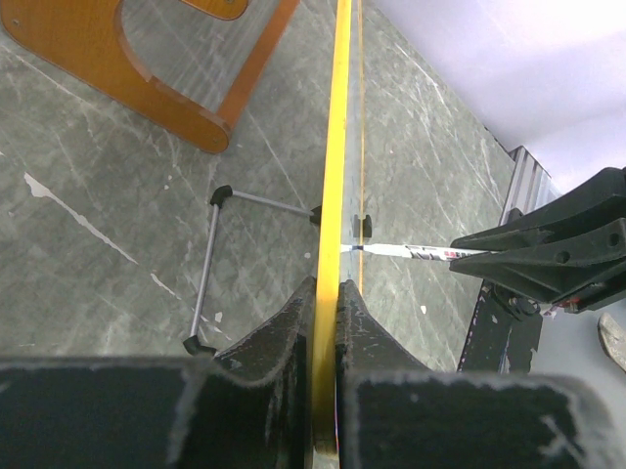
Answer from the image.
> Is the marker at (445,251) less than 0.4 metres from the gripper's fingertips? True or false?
true
